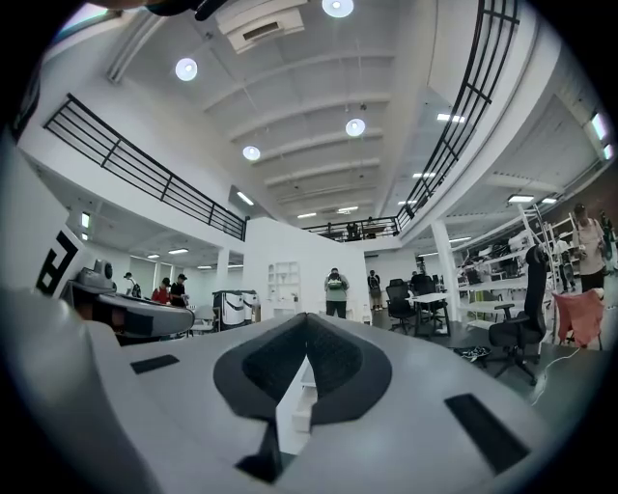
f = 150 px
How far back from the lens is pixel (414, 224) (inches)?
about 152.0 in
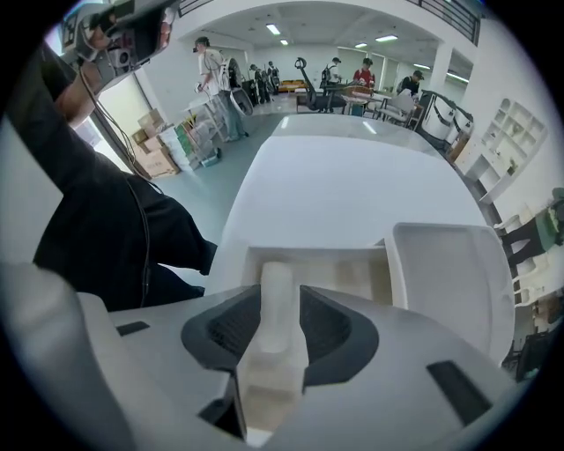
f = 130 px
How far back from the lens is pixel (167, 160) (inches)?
about 54.5 in
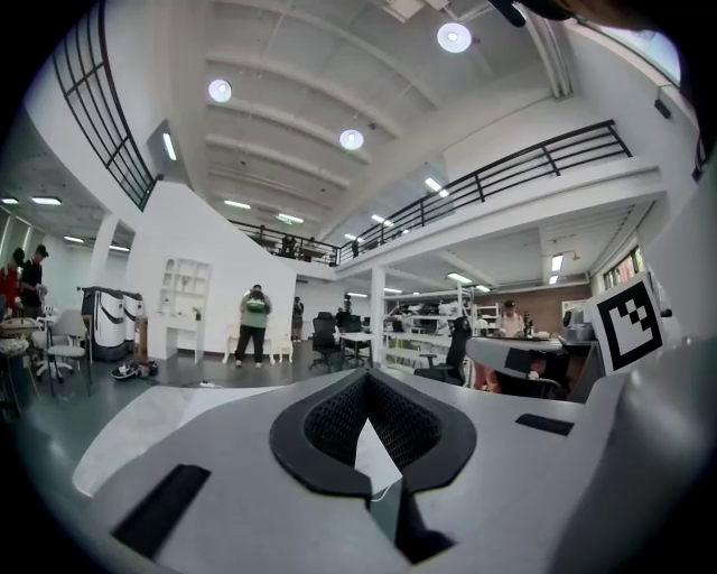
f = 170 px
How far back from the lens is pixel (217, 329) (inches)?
about 111.5 in
